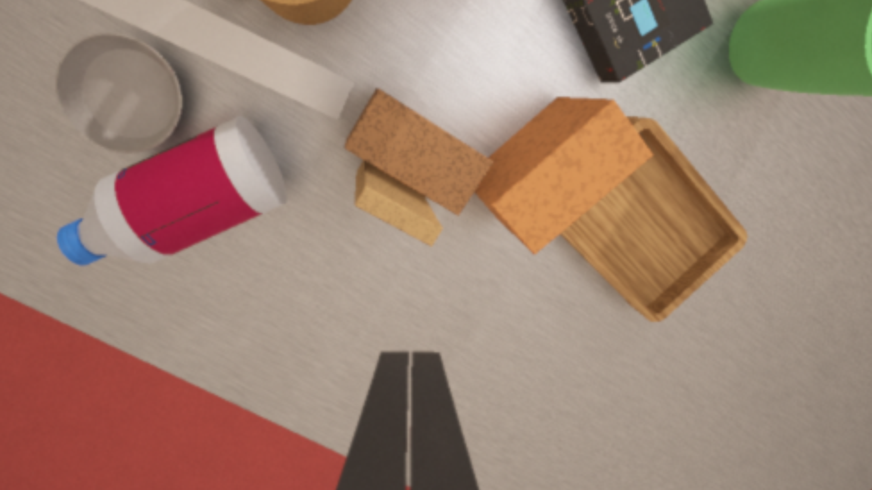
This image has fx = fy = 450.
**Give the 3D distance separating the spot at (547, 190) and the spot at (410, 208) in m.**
0.089 m

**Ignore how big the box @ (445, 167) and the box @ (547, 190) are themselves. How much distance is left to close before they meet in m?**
0.005 m

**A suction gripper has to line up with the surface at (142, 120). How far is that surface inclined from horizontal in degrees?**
0°

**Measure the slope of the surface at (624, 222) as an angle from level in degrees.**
0°

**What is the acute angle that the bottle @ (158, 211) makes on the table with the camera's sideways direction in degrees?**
23°

